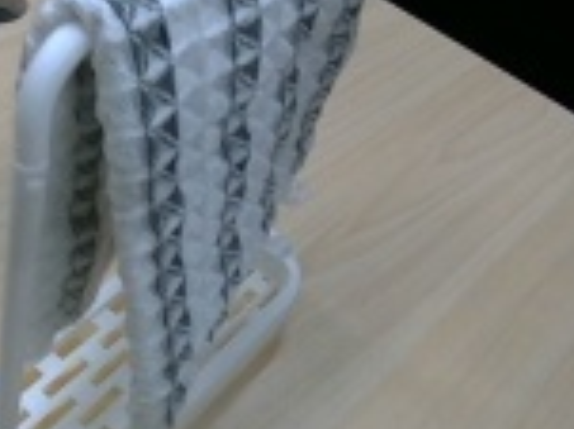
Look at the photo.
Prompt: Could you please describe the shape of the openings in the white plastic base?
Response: The openings are rectangular slots.

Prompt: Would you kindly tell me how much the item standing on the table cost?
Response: I'm sorry, but I can't tell its price from the photo.

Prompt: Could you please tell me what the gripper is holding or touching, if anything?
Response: No gripper can be clearly seen in this photo, so I can't tell that it is holding or touching anything.

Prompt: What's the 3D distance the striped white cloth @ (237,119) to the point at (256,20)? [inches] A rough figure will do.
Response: Roughly 1 inch.

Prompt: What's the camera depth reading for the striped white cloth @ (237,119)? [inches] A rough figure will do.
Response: Roughly 8 inches.

